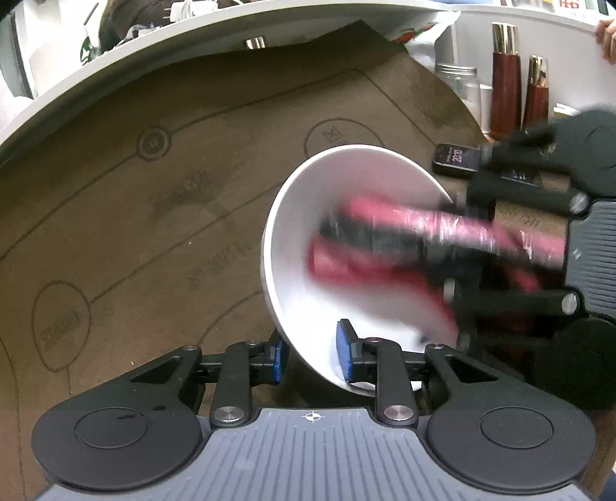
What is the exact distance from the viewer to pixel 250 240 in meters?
0.271

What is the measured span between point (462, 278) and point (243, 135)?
27.7 cm

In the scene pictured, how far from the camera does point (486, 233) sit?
134 millimetres

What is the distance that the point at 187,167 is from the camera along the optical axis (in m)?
0.277

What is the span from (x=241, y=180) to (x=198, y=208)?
0.056 m

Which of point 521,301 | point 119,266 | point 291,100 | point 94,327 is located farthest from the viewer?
point 291,100

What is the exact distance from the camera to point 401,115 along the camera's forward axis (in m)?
0.351

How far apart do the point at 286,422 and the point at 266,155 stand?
0.986ft

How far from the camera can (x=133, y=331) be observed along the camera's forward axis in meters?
0.214

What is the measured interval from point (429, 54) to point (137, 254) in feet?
1.554

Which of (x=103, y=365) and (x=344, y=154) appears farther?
(x=103, y=365)

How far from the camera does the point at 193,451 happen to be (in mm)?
48

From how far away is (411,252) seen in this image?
0.152 m

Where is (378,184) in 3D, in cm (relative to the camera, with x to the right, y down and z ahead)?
(4.0, -4.9, 17.0)

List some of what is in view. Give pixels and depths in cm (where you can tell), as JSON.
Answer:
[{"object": "white ledge", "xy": [192, 34], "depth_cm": 21.5}, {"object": "phone", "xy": [456, 159], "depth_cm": 30.3}, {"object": "glass jar", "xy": [464, 87]}, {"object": "brown mat", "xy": [161, 200], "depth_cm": 26.7}, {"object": "pink cloth", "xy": [385, 213], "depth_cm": 16.1}, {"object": "white bowl", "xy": [308, 215], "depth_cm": 16.4}]

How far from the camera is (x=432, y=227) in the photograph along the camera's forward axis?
146 mm

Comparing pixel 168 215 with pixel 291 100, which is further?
pixel 291 100

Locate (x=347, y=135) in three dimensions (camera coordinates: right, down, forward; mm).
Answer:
(43, -161, 336)
